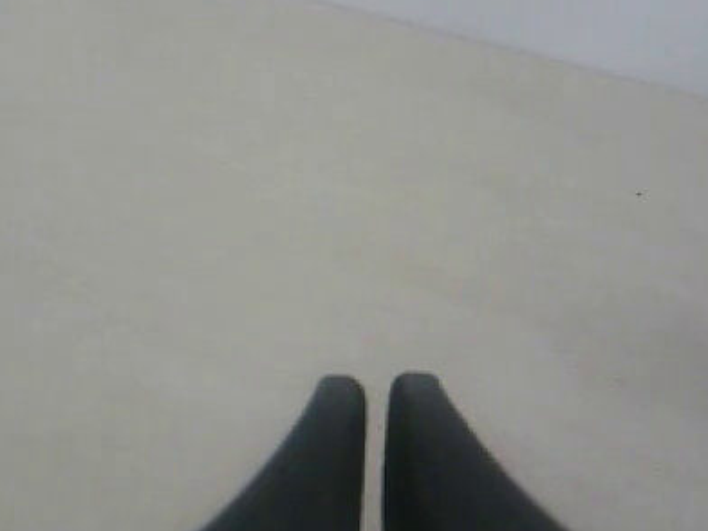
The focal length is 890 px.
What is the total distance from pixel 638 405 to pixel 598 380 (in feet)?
0.067

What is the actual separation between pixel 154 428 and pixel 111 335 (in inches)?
2.31

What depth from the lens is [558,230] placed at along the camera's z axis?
0.490 metres

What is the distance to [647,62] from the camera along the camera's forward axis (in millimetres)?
656

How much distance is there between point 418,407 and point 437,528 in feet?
0.090

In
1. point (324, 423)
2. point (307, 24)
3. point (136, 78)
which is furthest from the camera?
point (307, 24)

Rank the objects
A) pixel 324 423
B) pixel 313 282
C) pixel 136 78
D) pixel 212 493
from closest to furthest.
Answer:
pixel 324 423, pixel 212 493, pixel 313 282, pixel 136 78

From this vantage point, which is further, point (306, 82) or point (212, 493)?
point (306, 82)

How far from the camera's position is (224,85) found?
58.9 centimetres

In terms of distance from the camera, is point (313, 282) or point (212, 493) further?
point (313, 282)

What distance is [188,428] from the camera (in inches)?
13.84

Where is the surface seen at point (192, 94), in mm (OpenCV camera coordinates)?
(-104, -110, 575)

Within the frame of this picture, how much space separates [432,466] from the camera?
0.297ft

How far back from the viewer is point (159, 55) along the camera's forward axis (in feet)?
2.023

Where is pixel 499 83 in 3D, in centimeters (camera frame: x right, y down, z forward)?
(10.5, -13.2, 63.7)

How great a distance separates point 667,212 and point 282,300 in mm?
242

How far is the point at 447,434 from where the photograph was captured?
0.322ft

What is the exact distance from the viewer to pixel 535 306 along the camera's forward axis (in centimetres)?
43.4

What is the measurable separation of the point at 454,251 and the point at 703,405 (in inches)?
5.62

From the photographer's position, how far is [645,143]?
0.584 meters

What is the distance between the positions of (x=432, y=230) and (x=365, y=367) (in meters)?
0.116

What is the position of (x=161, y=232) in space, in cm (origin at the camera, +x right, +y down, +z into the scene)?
(-9.7, -1.7, 45.3)

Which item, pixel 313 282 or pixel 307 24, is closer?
pixel 313 282
